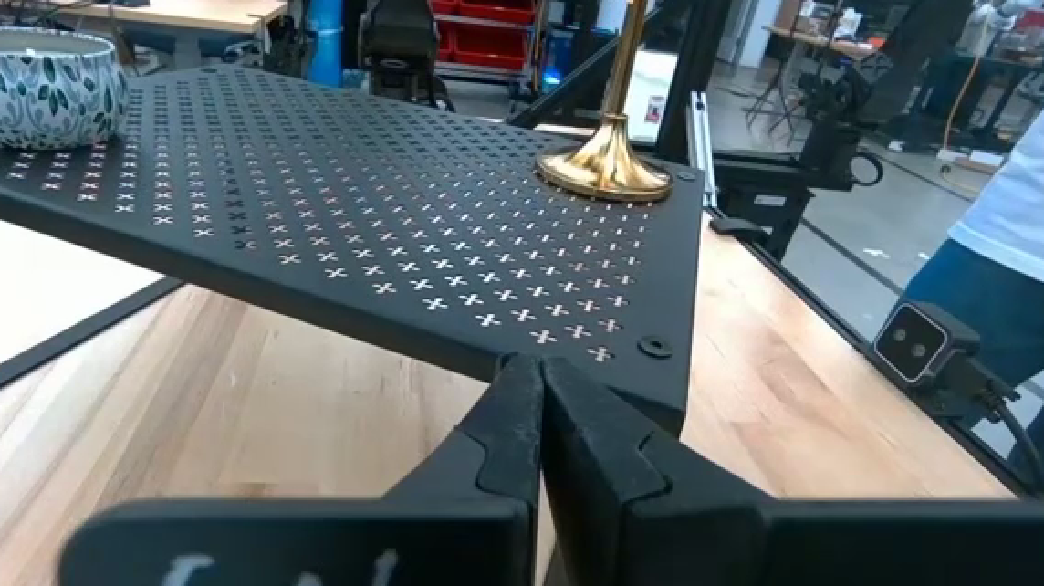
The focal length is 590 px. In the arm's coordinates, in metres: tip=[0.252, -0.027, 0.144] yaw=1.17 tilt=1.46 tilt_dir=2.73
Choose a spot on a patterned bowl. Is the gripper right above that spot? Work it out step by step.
Patterned bowl: at (28, 83)
Where the gripper would land: below the image
Error right in the image ≈ -0.178 m
Error up in the image ≈ 0.128 m
Image right, in the arm's axes = (cos(yaw), sin(yaw)) = (cos(1.17), sin(1.17)) = (0.390, 0.921)
Image up, in the arm's axes = (-sin(yaw), cos(yaw)) = (-0.921, 0.390)
Move = error right × image right + error up × image up = -0.178 × (0.390, 0.921) + 0.128 × (-0.921, 0.390) = (-0.187, -0.114) m
Target = tip + move = (0.252, -0.027) + (-0.187, -0.114) = (0.065, -0.141) m
Distance to move = √((-0.187)² + (-0.114)²) = 0.219 m
Lined up (within 0.02 m)? 0.219 ≥ 0.02, so no
